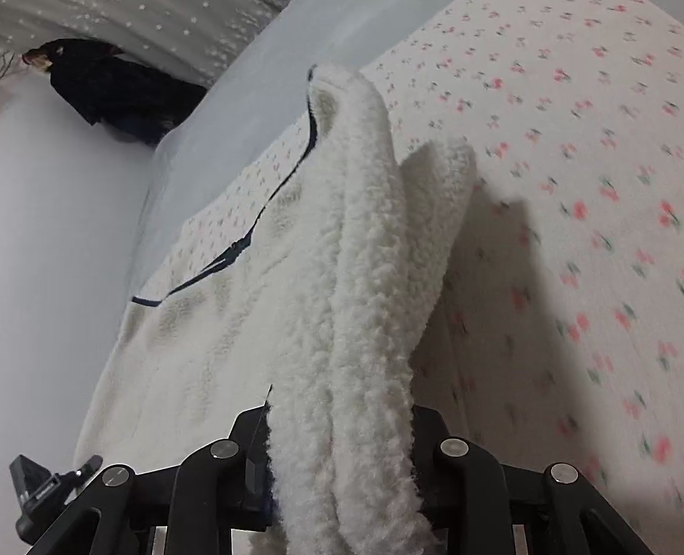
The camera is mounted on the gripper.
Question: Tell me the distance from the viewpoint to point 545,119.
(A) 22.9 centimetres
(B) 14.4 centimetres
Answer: (A)

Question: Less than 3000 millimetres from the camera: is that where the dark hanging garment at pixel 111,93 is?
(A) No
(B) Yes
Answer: (B)

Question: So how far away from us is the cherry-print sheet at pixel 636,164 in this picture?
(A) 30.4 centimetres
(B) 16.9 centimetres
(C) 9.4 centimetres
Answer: (B)

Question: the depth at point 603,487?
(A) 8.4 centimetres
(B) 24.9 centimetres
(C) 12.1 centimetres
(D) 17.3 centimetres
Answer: (C)

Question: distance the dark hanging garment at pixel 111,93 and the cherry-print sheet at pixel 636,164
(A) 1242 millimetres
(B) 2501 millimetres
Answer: (B)

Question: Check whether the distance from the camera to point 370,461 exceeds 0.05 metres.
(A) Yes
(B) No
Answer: (A)

